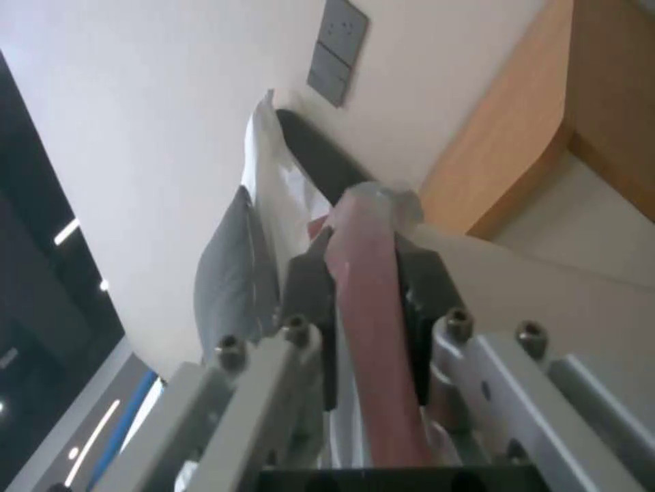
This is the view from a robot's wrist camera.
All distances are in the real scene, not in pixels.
- pixel <610, 148> / pixel <609, 185> distance: 2 centimetres.
- closer to camera (pixel <534, 53> vs pixel <609, 185>): Pixel <609, 185>.
- pixel <578, 100> camera distance: 29 centimetres.
